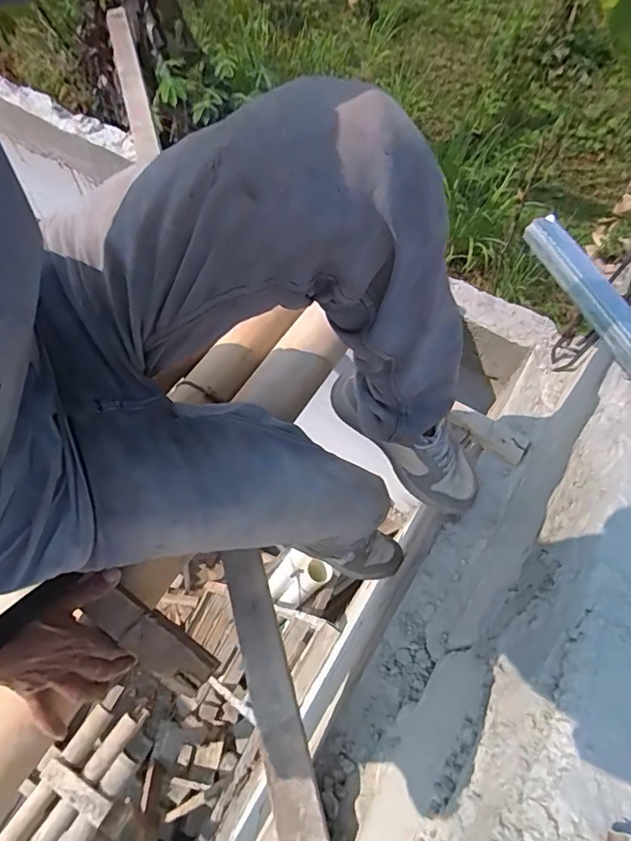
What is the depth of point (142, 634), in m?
0.512
